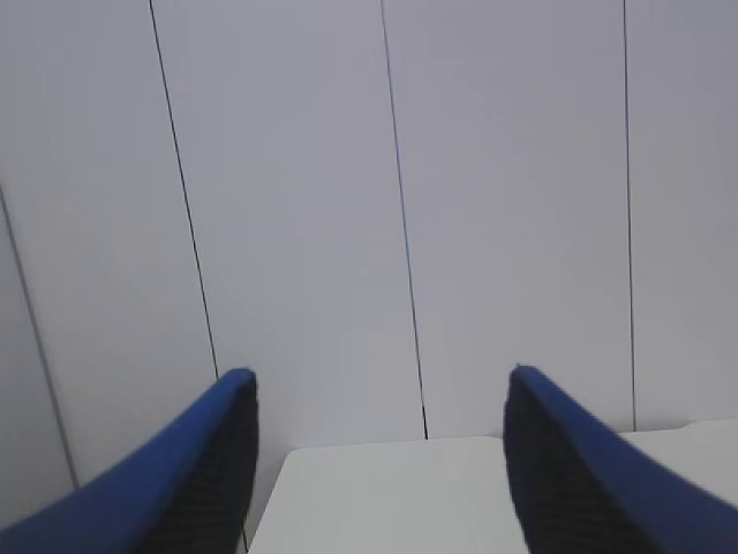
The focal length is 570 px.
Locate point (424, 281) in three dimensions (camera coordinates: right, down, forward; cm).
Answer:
(10.4, 4.2, 107.6)

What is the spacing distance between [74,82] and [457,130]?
688 mm

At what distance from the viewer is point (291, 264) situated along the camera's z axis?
3.550 ft

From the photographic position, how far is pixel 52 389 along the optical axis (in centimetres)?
116.8

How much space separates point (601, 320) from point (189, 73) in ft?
2.88

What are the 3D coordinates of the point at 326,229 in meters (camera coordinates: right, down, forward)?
(-0.081, -0.056, 1.062)

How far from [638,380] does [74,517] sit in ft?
3.89

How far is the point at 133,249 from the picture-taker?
3.573ft

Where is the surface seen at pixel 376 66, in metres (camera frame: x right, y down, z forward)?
(0.011, -0.334, 0.987)

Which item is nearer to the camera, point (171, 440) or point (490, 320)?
point (171, 440)

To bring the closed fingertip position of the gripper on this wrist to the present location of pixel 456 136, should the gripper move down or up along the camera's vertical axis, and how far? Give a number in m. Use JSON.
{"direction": "up", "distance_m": 0.249}

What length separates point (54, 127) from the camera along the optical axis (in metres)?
1.04

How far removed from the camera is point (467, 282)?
1072 mm

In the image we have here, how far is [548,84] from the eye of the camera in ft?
3.22

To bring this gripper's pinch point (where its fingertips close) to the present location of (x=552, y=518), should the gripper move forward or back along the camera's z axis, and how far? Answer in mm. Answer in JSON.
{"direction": "back", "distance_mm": 25}

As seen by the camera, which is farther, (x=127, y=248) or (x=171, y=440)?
(x=127, y=248)

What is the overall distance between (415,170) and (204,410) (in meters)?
0.95

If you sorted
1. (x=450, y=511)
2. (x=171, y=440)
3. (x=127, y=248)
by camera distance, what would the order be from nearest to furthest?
(x=171, y=440) → (x=450, y=511) → (x=127, y=248)

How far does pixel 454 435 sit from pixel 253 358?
436mm

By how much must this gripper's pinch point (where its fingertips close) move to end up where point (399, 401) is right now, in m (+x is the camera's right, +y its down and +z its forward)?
(0.057, 0.254, 1.019)

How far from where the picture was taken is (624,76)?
0.97 meters

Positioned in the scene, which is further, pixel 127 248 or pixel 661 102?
pixel 127 248

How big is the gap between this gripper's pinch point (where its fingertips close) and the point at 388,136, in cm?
92.9

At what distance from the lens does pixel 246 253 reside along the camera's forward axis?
3.547ft

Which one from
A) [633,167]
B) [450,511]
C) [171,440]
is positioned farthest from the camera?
[633,167]

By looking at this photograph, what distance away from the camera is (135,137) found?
1.04m

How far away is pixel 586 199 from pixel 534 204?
0.09m
